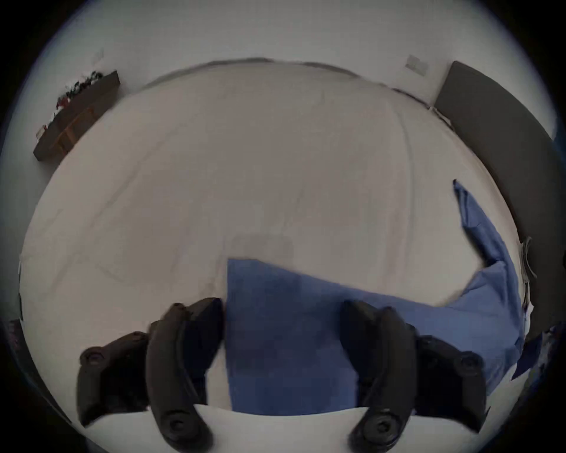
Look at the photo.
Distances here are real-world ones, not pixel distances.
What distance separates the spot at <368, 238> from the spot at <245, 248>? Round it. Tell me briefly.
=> Around 8 centimetres.
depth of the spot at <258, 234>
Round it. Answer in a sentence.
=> I'd say 10 centimetres.
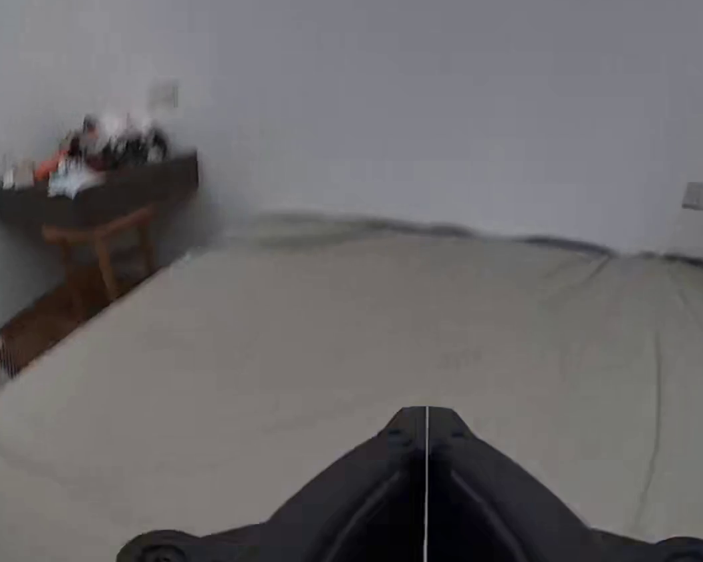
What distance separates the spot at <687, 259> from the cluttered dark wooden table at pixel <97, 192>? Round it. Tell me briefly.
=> Around 208 centimetres.
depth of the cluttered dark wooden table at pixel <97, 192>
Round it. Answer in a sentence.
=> I'd say 105 centimetres.
